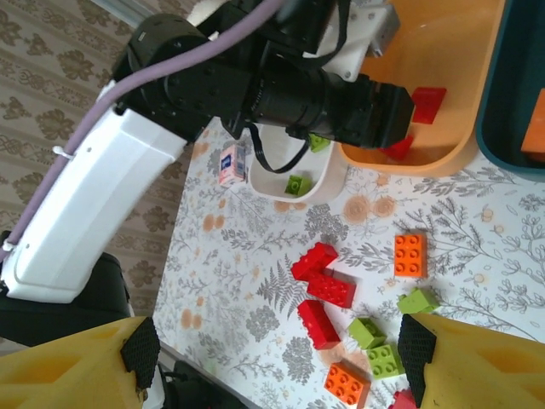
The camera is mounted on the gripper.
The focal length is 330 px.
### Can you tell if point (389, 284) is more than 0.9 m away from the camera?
No

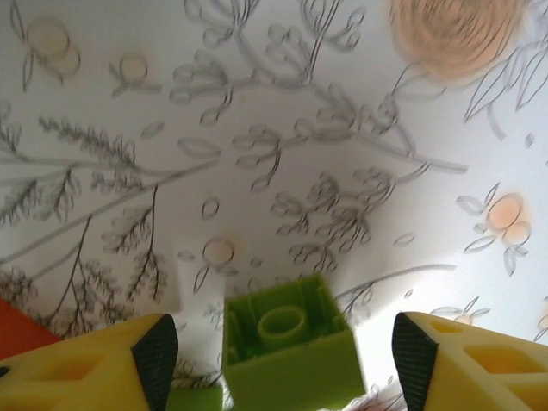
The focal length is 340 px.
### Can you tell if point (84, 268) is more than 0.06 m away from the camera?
Yes

